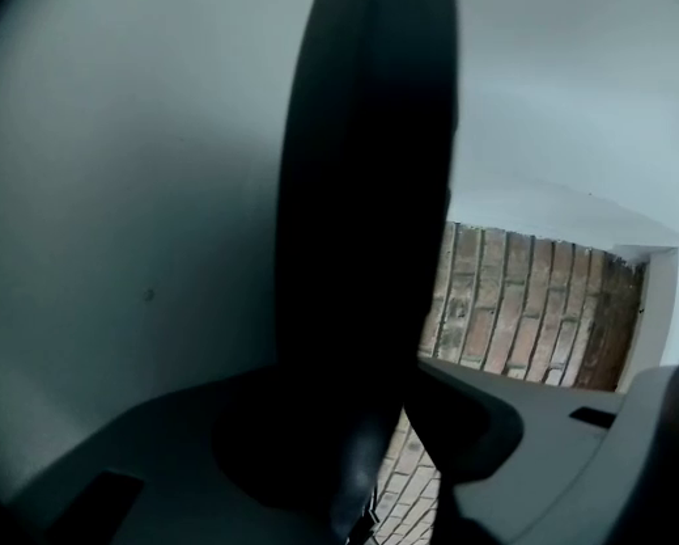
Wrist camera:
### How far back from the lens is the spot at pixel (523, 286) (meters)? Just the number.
0.327

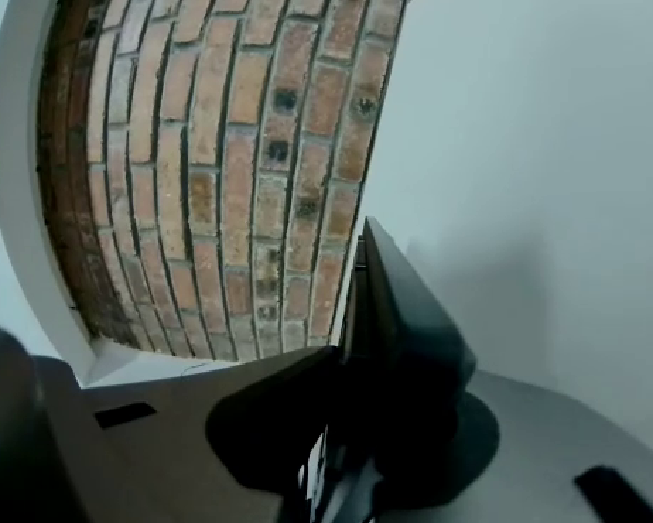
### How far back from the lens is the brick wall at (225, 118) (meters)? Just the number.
0.283

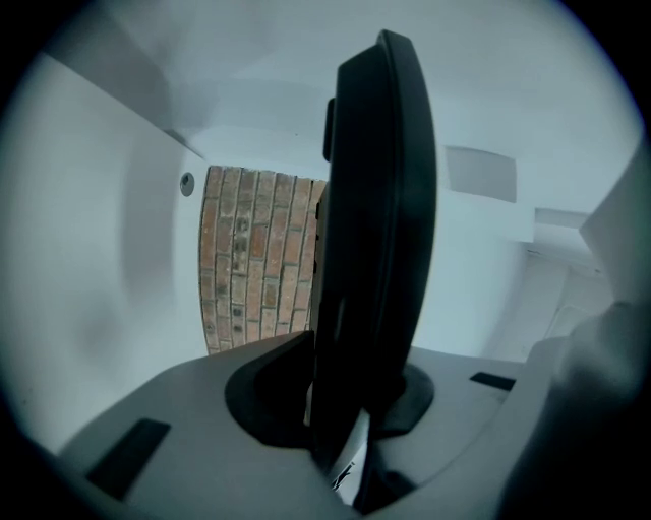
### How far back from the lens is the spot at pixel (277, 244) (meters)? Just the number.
0.463

